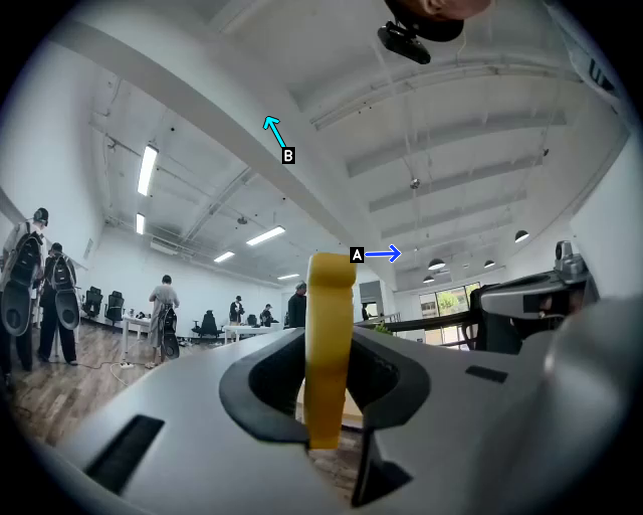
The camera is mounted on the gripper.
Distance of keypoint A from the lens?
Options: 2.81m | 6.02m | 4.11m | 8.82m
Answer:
6.02m
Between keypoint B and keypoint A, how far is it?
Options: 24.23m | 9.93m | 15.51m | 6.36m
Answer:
6.36m
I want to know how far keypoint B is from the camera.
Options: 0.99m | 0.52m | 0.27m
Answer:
0.99m
